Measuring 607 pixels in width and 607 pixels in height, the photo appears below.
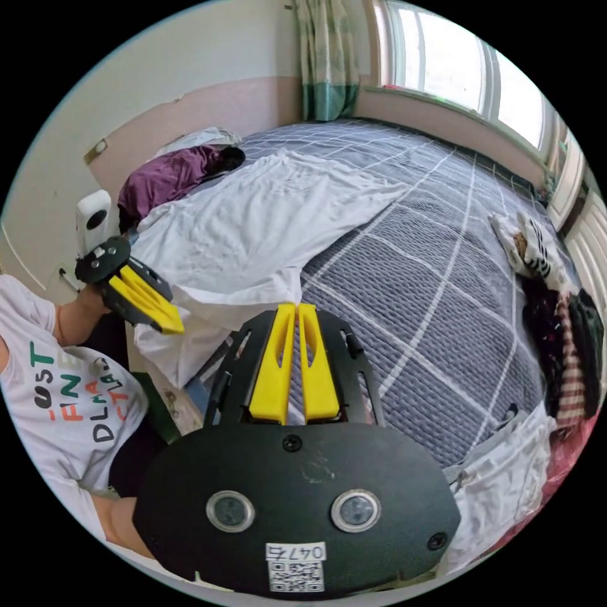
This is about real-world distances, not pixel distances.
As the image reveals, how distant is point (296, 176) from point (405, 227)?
0.384m

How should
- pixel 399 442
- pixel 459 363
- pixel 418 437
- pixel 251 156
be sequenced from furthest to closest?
1. pixel 251 156
2. pixel 459 363
3. pixel 418 437
4. pixel 399 442

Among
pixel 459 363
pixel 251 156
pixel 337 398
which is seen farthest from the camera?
pixel 251 156

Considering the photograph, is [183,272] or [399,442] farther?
[183,272]

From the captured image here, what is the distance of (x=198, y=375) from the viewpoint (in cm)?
24.5

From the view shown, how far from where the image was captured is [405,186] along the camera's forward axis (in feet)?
1.424

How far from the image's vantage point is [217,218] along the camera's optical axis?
411 millimetres

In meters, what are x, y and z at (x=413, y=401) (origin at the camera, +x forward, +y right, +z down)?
(0.194, 0.147, 0.126)

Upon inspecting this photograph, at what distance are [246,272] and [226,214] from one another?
0.232 meters

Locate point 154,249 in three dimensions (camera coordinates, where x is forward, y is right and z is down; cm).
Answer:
(37.8, -42.7, -16.7)

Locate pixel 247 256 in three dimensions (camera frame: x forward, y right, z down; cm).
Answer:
(33.6, -11.6, -10.4)

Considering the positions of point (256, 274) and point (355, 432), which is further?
point (256, 274)

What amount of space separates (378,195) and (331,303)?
1.214 ft

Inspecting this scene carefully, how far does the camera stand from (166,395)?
24.0cm

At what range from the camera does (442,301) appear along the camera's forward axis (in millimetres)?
252

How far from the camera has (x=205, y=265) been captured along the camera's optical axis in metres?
0.335

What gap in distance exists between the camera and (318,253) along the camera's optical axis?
0.323 metres

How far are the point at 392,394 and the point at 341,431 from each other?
20.3 cm

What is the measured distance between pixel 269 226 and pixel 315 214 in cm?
10.9

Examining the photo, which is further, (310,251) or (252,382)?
(310,251)

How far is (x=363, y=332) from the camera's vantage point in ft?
0.815

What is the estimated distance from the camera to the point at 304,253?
0.324m

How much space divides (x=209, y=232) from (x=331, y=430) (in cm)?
47.5
